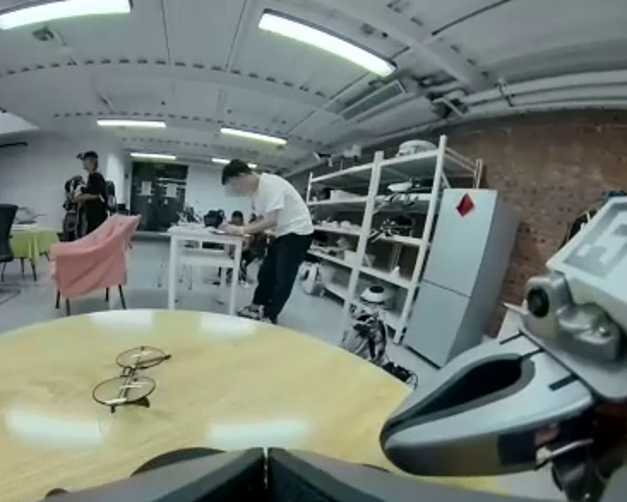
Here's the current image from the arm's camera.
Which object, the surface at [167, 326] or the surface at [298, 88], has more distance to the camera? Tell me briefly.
Probably the surface at [298, 88].
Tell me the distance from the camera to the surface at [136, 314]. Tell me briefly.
It's 13.9 inches away.
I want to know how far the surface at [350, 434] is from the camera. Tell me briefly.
7.9 inches.
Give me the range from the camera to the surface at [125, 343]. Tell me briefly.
The depth is 10.3 inches.
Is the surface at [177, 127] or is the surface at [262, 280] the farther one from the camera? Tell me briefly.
The surface at [177, 127].
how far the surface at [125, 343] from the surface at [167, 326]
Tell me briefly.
About 3.1 inches.
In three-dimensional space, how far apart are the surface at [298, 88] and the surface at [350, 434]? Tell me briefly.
Best guess: 167.5 inches.
